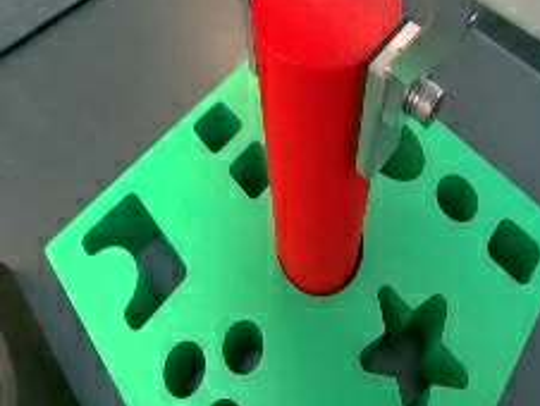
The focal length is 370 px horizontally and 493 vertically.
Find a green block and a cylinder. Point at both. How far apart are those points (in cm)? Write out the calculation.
Green block: pixel (173, 273), depth ≈ 26.5 cm
Cylinder: pixel (318, 15), depth ≈ 11.9 cm
Difference in the image plane ≈ 13.1 cm
Depth difference = 26.5 - 11.9 = 14.6 cm
Straight-line distance = √(difference in the image plane² + depth difference²) = √(13.1² + 14.6²) = 19.6 cm
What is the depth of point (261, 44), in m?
0.117
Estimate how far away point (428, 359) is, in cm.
21.8
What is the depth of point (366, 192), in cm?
16.5
